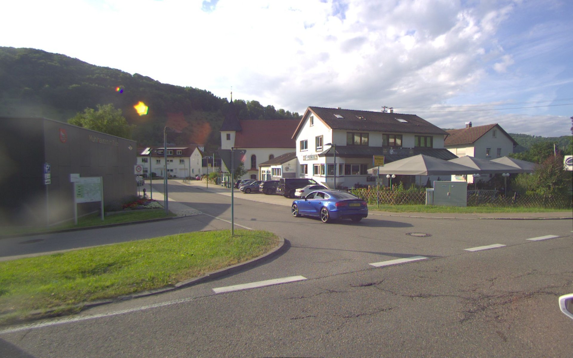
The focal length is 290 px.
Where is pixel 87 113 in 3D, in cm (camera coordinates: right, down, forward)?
(-3606, -1167, 5268)

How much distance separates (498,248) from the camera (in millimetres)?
6826

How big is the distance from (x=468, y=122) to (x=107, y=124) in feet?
199

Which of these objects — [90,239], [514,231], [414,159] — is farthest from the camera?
[414,159]

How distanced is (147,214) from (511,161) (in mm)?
30520

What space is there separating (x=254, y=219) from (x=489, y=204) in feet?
45.6

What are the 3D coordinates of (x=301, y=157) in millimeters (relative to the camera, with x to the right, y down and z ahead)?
(1733, -2998, 38698)

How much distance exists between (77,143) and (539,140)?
159 feet

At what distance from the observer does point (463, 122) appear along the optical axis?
47579 mm

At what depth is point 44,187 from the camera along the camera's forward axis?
13858mm

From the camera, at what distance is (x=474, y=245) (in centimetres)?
715

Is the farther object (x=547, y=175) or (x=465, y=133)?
(x=465, y=133)

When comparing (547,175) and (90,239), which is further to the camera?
(547,175)

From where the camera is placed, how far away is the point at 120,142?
26570 mm

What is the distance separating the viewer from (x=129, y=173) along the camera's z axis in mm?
27039

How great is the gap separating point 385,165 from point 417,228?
14.8m

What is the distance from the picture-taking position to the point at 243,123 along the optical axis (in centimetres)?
6749

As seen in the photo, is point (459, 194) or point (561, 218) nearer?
point (561, 218)

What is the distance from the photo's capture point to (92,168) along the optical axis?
70.2ft

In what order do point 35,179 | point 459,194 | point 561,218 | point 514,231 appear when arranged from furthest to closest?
point 459,194 > point 35,179 > point 561,218 > point 514,231

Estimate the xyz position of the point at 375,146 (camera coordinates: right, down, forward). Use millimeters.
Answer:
(9797, -3799, 33141)

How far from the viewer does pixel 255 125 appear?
66.9 meters

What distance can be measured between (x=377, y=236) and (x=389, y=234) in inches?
23.8
